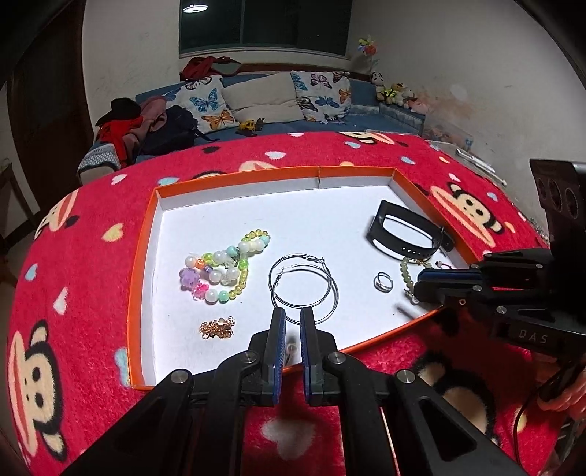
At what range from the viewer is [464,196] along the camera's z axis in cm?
32.0

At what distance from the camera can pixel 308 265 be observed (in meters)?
0.184

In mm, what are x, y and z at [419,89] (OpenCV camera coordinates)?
(1226, -1606, 1483)

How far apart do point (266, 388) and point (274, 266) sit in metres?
0.119

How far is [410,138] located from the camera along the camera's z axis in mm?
491

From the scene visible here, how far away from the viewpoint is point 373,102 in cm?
182.9

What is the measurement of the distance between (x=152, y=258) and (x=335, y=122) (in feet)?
5.995

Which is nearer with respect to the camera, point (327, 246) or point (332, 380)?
point (332, 380)

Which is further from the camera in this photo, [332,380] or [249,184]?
[249,184]

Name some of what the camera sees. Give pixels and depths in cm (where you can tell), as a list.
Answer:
- sofa (274, 99): 140.6 cm
- red fleece cloth (92, 256)
- colourful bead bracelet (227, 266)
- orange-rimmed white tray (146, 234): 16.4 cm
- black wristband (407, 230): 23.1 cm
- small silver ring (383, 282)

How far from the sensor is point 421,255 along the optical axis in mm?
191

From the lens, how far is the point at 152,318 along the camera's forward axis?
13.9cm

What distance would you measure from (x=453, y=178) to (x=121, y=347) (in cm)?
56.9

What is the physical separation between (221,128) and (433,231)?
1.454 m

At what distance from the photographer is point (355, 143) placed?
0.393m

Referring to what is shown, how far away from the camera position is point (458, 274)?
0.133 m

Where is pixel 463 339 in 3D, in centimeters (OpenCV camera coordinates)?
(15.3, 7.6, 14.9)
